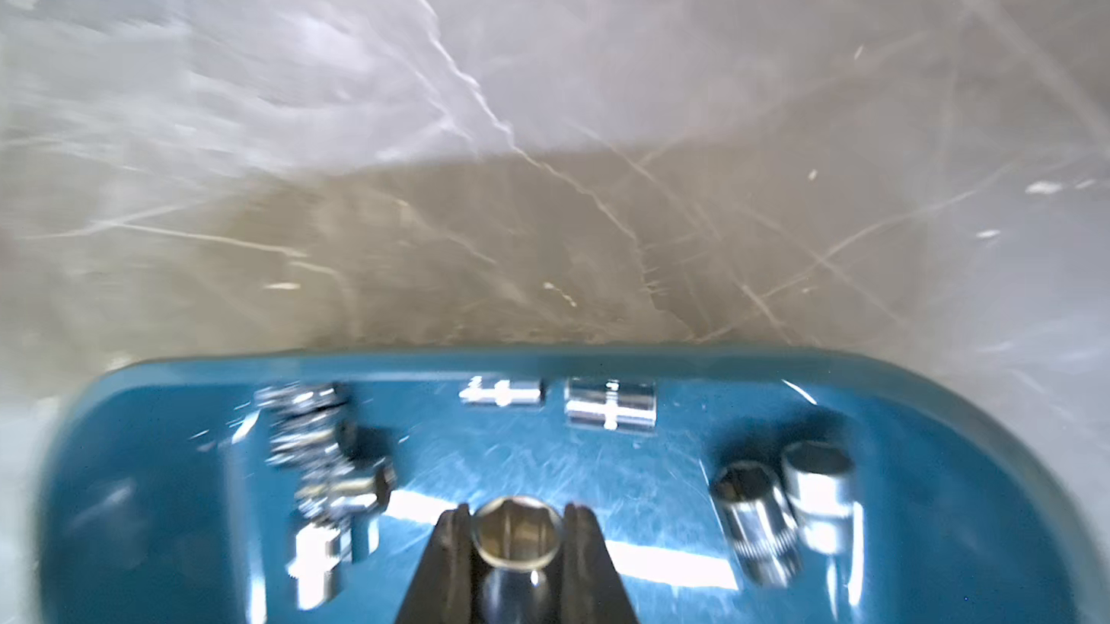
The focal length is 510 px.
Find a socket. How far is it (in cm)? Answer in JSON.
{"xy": [514, 604], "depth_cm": 7.4}
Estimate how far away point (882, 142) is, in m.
0.151
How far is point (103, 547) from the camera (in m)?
0.154
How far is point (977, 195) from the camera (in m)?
0.146
